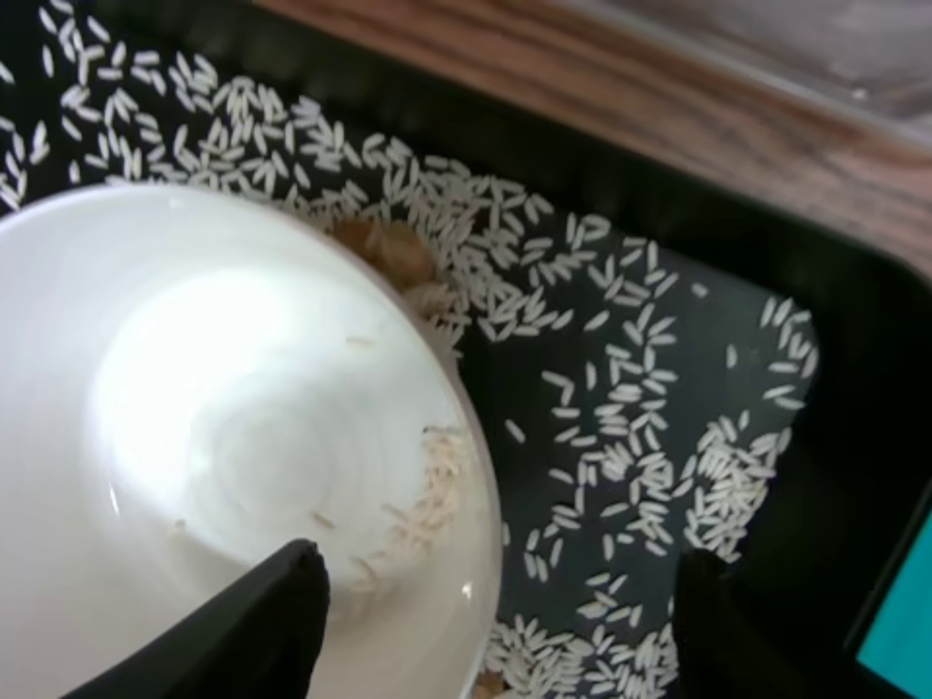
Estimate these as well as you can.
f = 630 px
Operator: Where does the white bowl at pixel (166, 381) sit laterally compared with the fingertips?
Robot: Left: 3.1 inches
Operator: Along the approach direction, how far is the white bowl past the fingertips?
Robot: Approx. 2.3 inches
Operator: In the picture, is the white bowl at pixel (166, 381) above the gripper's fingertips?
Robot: Yes
